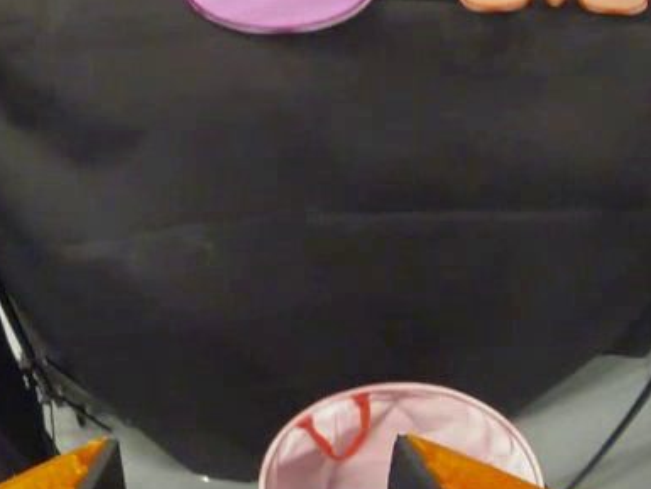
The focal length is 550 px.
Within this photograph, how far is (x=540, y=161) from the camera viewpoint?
0.739 meters

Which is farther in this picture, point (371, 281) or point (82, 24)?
point (371, 281)

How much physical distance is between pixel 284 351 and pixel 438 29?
611 mm

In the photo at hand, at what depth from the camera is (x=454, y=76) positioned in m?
0.675

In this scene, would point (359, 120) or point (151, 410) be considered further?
point (151, 410)

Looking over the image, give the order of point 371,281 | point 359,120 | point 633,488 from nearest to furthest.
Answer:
point 359,120
point 371,281
point 633,488

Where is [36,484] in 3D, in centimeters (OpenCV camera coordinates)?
(-6.8, 6.8, 10.7)

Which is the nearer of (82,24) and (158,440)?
(82,24)

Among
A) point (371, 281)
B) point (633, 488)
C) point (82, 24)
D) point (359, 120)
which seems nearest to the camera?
point (82, 24)

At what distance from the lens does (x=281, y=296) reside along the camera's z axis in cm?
82.4

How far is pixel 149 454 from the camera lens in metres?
1.130

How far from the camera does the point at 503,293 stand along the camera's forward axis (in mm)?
875

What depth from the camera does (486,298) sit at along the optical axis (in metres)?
0.876

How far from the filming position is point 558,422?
1209 millimetres

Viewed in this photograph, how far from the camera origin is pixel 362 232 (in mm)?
786

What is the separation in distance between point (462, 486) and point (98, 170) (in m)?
0.664

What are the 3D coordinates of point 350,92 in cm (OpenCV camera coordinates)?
(3.6, -22.1, 67.1)

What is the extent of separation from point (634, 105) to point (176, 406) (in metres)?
0.972

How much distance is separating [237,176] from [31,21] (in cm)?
36.3

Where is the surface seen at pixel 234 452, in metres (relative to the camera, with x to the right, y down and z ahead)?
(-0.178, 0.492, 1.035)

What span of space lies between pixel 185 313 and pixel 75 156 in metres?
0.323

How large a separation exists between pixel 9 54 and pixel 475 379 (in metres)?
0.999

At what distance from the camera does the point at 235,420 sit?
3.197ft
